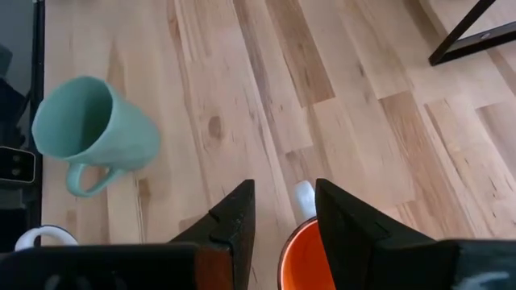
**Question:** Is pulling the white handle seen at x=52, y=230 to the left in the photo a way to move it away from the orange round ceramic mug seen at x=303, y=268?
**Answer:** Yes.

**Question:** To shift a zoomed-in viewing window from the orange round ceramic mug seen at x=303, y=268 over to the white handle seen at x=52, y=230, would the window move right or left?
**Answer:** Left.

